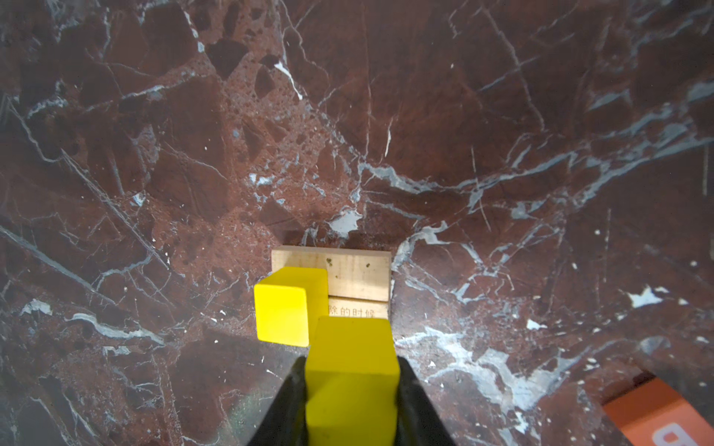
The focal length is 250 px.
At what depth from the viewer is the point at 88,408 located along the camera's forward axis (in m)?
0.26

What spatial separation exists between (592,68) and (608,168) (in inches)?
1.79

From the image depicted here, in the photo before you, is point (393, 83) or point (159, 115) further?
point (159, 115)

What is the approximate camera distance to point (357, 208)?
15.8cm

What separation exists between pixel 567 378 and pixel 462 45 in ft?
0.59

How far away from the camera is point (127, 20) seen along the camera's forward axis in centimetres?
18.4

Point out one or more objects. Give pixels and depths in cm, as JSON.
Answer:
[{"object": "placed yellow cube", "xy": [285, 309], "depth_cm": 12.9}, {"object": "planks", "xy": [356, 274], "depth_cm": 14.8}, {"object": "held yellow cube", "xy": [352, 339], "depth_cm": 9.2}]

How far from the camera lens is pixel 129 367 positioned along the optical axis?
23.5 centimetres

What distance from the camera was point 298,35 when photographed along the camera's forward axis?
0.501 ft

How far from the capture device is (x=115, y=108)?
0.20m

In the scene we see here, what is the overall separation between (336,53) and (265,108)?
55 mm

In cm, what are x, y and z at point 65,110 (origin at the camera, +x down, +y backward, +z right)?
(-9.1, -21.3, -23.9)

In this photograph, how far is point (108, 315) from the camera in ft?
0.76

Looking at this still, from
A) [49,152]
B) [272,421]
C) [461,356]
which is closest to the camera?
[272,421]

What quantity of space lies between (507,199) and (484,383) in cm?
10.4

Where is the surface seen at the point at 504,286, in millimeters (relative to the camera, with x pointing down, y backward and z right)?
(32, -141, 88)

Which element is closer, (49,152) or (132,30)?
(132,30)

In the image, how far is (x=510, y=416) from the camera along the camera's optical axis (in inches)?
5.89
